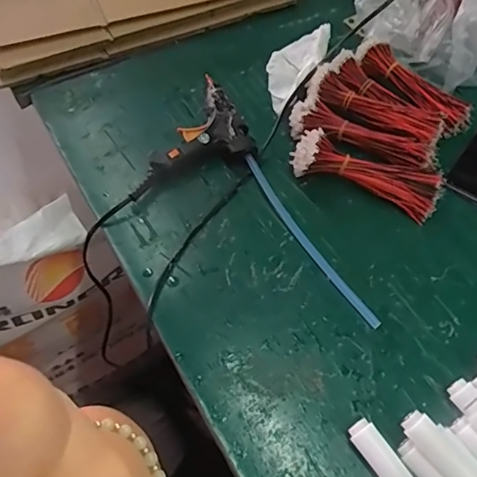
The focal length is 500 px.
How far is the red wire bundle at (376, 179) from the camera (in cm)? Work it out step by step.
Endpoints: (294, 148), (437, 203)
Physical size ≈ 14.8 cm
Apparent size = √((437 - 294)² + (203 - 148)²) = 153 px
Depth = focal length × physical size / apparent size = 500 × 14.8 / 153 = 48.4 cm
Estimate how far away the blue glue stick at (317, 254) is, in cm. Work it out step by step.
Endpoints: (245, 161), (375, 329)
Physical size ≈ 19.8 cm
Apparent size = √((375 - 245)² + (329 - 161)²) = 212 px
Depth = focal length × physical size / apparent size = 500 × 19.8 / 212 = 46.7 cm
